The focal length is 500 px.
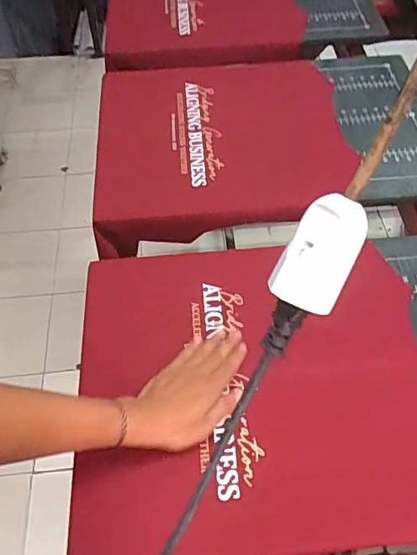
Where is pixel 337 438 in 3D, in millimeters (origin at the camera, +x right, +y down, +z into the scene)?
(151, 189, 573)

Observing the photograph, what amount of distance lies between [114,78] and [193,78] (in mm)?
161

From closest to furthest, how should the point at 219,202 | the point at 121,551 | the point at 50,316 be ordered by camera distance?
the point at 121,551, the point at 219,202, the point at 50,316

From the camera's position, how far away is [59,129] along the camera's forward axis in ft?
8.699

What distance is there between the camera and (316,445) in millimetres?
571

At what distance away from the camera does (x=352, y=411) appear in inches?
23.54

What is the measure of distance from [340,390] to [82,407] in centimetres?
32.0

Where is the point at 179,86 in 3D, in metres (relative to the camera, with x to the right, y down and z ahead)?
(-0.060, -0.402, 1.091)

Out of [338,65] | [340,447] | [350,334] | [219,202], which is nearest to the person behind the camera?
[340,447]

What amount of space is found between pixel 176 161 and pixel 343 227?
681 millimetres

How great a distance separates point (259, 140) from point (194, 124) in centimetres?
14.2

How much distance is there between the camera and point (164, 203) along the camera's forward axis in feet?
2.771

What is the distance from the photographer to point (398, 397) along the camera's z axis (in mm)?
597

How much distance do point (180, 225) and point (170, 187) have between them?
0.069m

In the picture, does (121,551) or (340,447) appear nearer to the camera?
(121,551)

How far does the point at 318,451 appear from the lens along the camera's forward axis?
566mm

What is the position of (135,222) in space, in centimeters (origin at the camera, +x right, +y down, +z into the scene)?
(-11.3, -8.5, 80.0)

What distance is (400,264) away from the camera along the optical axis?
70.7cm

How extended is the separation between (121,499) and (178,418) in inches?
4.26

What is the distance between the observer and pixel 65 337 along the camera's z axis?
6.415ft

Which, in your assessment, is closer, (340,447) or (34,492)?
(340,447)

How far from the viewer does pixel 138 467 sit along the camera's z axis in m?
0.550

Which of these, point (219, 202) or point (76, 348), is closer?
point (219, 202)
